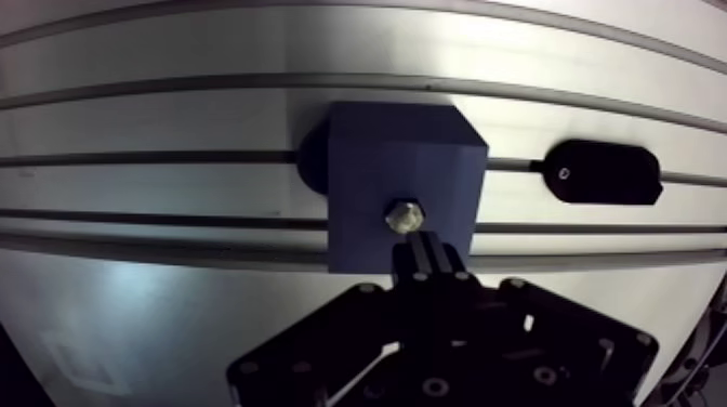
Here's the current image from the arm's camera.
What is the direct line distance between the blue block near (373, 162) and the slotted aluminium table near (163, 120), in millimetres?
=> 149 mm
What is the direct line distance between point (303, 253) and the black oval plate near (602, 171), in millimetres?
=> 220 mm
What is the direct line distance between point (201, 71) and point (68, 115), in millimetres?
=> 112 mm
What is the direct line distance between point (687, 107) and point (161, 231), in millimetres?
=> 417 mm
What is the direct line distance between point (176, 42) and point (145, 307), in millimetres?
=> 217 mm
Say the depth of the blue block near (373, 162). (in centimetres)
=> 19 cm
